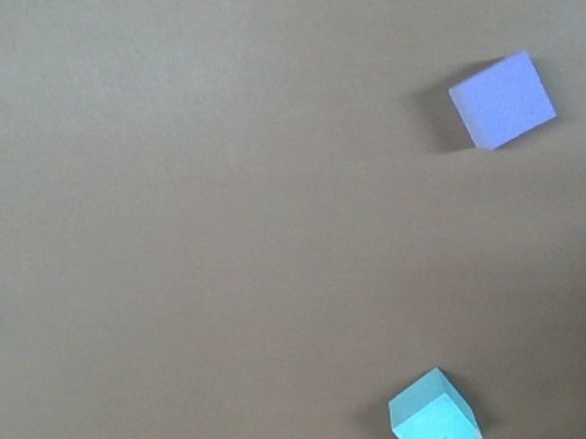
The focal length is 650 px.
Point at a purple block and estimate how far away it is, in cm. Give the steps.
Pixel: (501, 103)
Edges: (487, 69), (520, 135)
Span in pixels = √((520 − 487)² + (135 − 69)²) = 74 px
Actual span ≈ 6.0 cm
Depth = focal length × actual span / span in pixels = 650 × 6.0 / 74 = 52.7 cm
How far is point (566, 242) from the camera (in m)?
0.611
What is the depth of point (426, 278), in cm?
62.4
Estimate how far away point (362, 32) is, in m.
0.578
